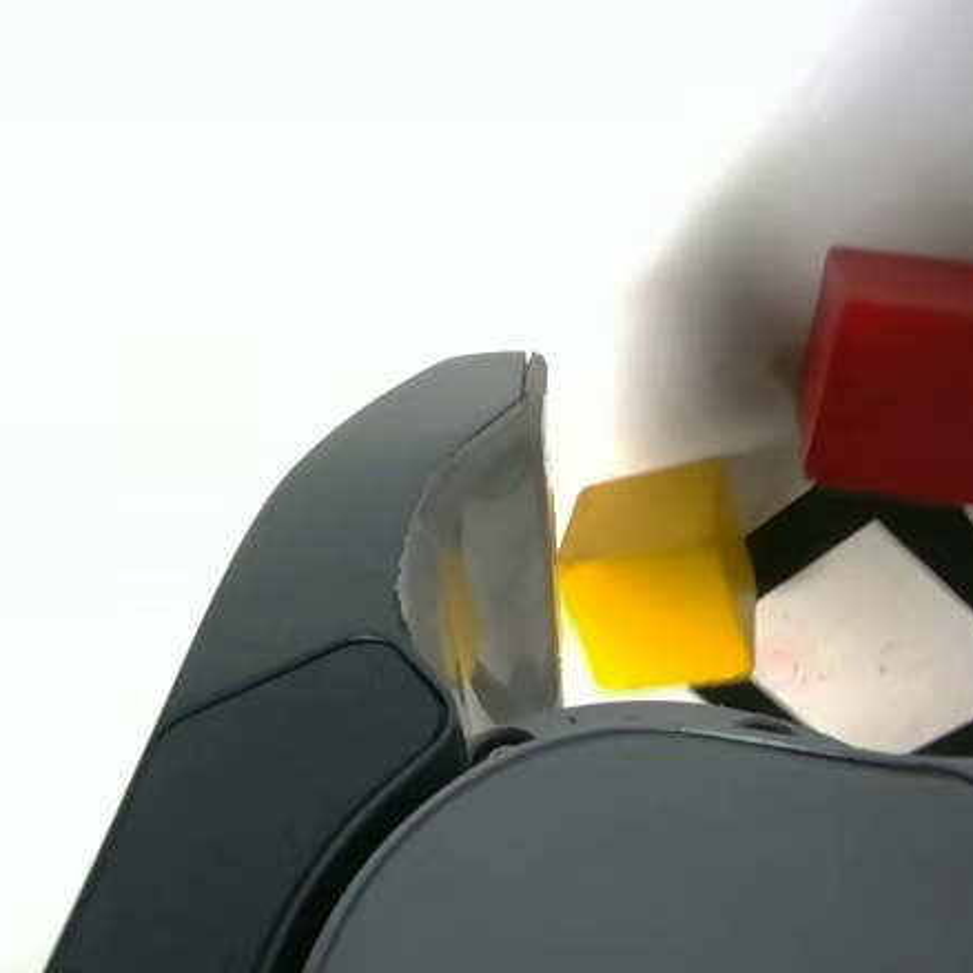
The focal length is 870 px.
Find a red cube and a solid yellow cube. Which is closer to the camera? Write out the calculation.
Red cube: at (929, 362), depth: about 16.4 cm
Solid yellow cube: at (654, 568), depth: about 19.9 cm
Compare the depths: 16.4 < 19.9
Closer: red cube
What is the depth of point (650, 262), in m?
0.208
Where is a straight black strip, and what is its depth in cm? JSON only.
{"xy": [821, 519], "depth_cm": 23.0}
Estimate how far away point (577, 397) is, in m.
0.229
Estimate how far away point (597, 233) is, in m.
0.207
